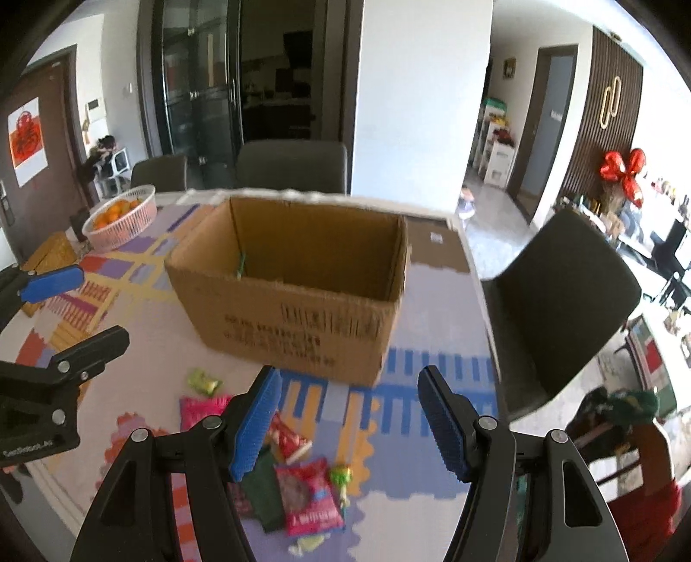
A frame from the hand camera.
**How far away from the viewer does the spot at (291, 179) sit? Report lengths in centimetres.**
roughly 72.5 cm

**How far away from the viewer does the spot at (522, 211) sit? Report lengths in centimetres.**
roughly 244.7 cm

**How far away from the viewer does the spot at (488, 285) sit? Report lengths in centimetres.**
roughly 75.8 cm

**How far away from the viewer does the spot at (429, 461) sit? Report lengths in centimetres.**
roughly 23.7 cm

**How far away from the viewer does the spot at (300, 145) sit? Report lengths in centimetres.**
roughly 69.4 cm

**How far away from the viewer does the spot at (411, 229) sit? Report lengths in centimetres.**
roughly 54.7 cm

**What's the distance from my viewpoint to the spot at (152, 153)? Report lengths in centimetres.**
roughly 133.3 cm

